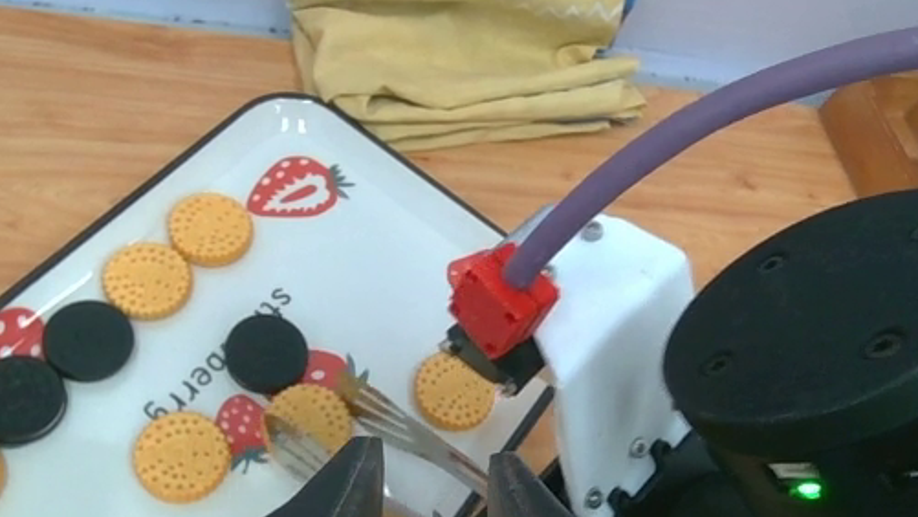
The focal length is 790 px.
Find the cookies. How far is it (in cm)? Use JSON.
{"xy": [180, 453], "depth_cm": 40.6}
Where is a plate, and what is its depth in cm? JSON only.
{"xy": [433, 220], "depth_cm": 51.4}
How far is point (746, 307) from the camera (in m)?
0.137
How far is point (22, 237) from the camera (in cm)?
44.8
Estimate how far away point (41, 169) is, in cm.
46.9
